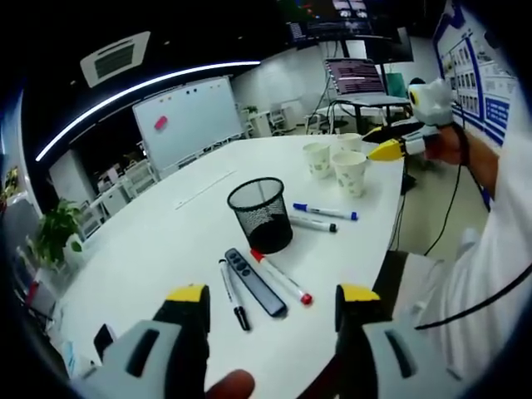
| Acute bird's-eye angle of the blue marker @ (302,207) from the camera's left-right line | 37 deg |
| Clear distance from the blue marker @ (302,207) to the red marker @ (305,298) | 12.5cm |
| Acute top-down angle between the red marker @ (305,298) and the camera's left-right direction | 54 deg |
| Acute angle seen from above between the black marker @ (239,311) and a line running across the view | 66 deg |
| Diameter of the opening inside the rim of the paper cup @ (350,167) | 6.6cm |
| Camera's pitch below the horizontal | 30 deg |
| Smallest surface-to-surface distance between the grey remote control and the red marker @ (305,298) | 1.4cm |
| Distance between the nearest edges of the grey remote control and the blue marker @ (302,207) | 14.6cm |
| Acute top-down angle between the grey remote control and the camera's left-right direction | 55 deg |
